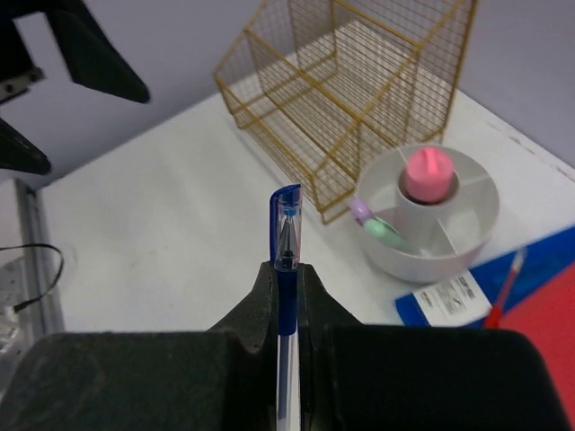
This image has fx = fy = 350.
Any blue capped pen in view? yes
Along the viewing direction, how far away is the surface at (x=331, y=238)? 47.6 cm
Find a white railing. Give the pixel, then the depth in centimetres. no white railing visible
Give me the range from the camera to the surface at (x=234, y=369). 3.6 cm
